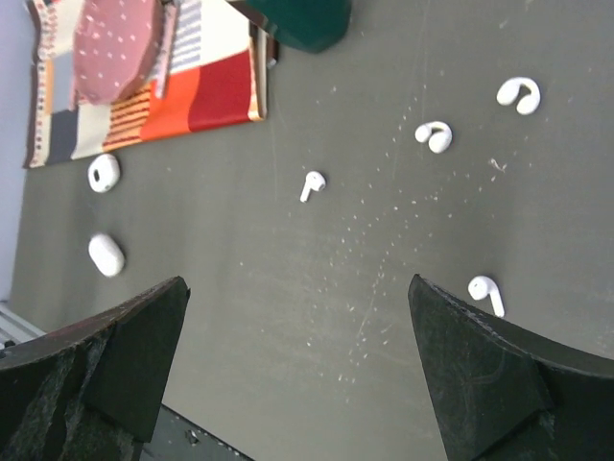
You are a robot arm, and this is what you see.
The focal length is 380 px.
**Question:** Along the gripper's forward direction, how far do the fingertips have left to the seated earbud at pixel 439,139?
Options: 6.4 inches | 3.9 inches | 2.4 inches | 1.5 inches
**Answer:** 6.4 inches

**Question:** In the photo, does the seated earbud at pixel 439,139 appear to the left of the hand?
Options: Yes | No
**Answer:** No

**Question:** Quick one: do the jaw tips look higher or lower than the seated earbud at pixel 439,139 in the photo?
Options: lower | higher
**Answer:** lower

